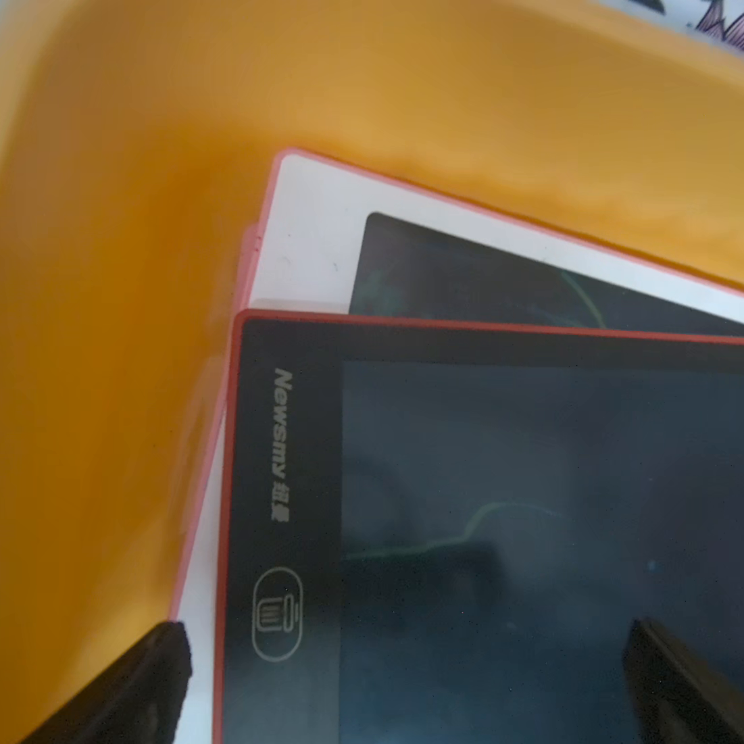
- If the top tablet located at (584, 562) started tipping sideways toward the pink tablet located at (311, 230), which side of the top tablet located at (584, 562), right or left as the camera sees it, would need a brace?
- left
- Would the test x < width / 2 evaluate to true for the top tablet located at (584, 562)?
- no
